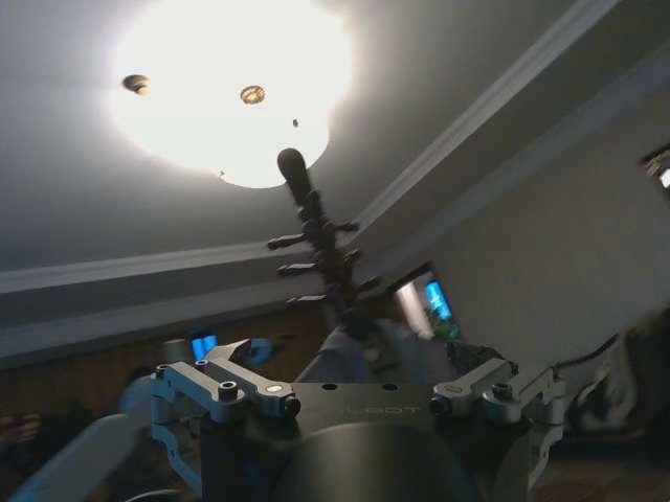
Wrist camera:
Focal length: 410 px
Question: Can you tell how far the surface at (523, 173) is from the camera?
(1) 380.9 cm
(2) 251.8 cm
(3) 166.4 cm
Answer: 1

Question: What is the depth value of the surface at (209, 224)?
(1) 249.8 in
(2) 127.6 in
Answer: 2

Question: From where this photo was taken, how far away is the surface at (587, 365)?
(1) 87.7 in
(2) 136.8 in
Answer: 2

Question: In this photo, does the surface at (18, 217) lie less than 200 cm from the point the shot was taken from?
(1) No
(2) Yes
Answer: 1

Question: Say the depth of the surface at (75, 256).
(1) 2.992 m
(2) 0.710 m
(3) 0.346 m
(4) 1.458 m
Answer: 1

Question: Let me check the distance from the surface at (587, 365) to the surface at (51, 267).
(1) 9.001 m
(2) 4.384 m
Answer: 2

